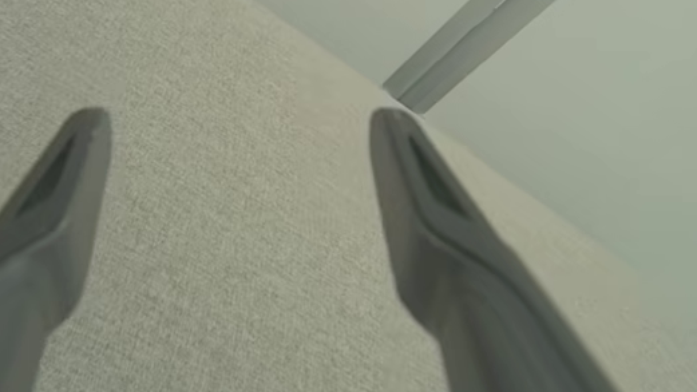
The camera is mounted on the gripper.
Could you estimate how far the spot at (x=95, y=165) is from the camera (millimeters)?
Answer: ~91 mm
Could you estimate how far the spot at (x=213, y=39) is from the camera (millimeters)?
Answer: ~380 mm
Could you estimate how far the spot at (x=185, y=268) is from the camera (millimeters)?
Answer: ~262 mm
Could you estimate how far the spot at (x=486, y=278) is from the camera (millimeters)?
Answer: ~82 mm
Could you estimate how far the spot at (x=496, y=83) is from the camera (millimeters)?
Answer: ~852 mm
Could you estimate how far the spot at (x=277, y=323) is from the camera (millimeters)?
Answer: ~282 mm
